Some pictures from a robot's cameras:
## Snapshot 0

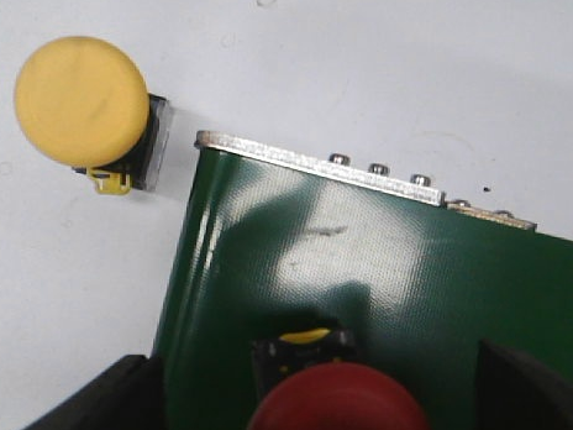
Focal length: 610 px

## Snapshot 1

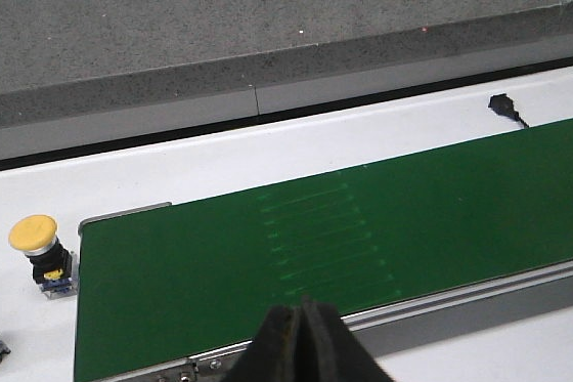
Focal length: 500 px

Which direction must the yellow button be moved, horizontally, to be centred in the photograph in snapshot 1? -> right
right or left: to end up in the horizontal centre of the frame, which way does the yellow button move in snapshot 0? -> right
